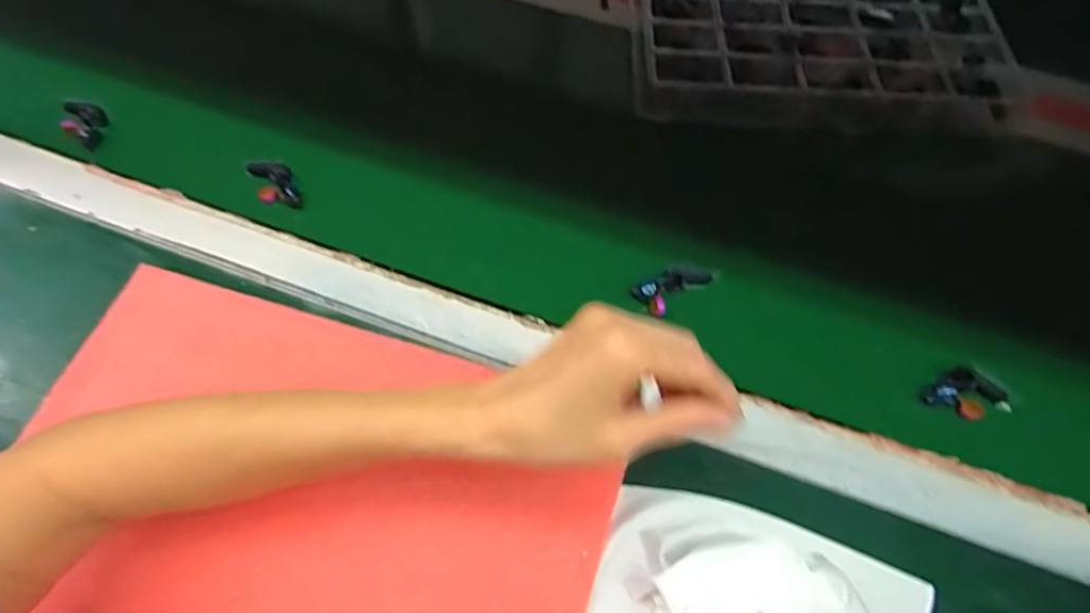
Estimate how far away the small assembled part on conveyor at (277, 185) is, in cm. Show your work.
Edge pixels: (246, 164), (302, 208)
Actual size ~ 5.2 cm
Size in the image = sqrt((302 - 246)**2 + (208 - 164)**2) = 71 px
Focal length ~ 620 px
Distance from the camera = focal length * actual size / size in the image = 620 * 5.2 / 71 = 45.4 cm
